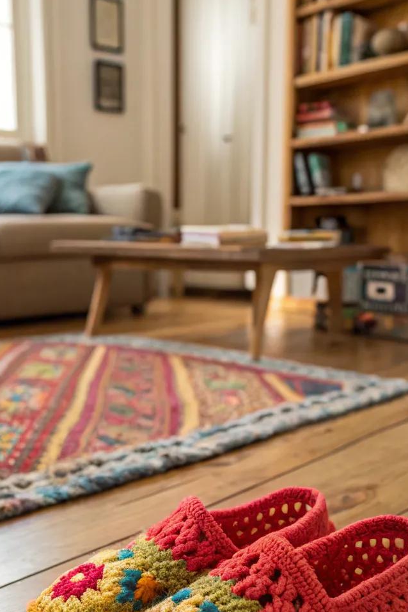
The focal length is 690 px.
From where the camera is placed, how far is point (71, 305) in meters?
2.85

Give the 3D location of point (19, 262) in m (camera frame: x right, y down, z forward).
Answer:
(-0.72, -0.17, 2.65)

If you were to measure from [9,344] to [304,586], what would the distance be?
1799 mm

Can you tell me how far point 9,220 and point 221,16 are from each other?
2.46m

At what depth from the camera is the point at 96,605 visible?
591 mm

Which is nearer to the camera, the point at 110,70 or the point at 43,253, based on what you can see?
the point at 43,253

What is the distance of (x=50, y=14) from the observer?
12.2ft

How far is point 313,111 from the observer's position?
3191 millimetres

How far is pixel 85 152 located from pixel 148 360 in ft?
7.52

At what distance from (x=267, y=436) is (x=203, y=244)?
86cm

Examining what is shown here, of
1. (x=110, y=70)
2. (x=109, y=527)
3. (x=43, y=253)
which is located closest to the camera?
(x=109, y=527)

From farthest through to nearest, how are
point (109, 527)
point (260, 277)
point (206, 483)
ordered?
point (260, 277), point (206, 483), point (109, 527)

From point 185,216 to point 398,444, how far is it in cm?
339

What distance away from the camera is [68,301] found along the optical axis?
283 cm

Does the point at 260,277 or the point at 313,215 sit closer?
the point at 260,277

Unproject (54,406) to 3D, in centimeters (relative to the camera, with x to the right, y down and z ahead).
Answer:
(-32, 21, 145)

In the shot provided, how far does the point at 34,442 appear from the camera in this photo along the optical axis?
120cm

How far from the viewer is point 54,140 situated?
377 centimetres

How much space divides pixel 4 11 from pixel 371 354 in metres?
2.78

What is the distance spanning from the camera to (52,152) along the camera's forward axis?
376 cm

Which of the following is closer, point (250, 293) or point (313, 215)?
point (313, 215)

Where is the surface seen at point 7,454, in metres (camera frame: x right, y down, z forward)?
(-0.33, 0.25, 1.13)

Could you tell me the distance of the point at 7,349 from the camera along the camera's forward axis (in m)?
2.12
